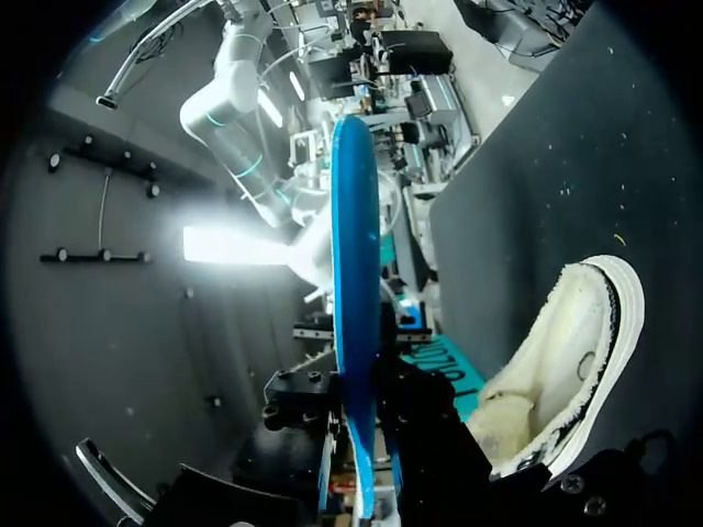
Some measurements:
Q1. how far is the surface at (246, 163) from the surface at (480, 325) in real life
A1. 638mm

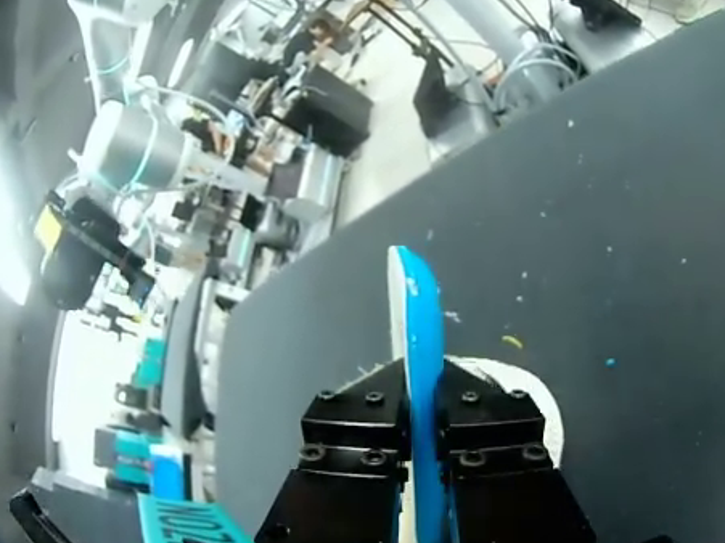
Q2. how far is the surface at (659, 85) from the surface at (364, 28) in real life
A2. 4167mm

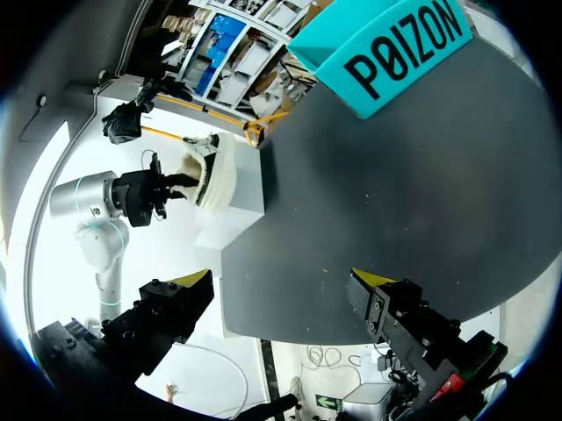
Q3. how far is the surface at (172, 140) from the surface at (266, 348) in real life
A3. 2387mm

